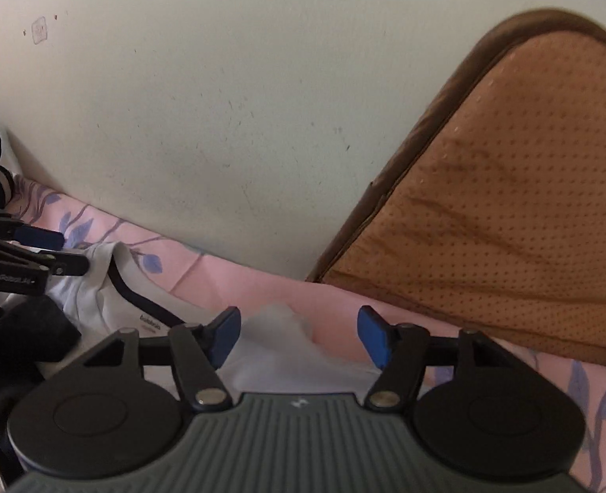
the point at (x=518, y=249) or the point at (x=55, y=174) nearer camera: point at (x=518, y=249)
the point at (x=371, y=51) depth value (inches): 3.9
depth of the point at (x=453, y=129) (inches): 4.1
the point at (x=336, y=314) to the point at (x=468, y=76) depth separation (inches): 3.9
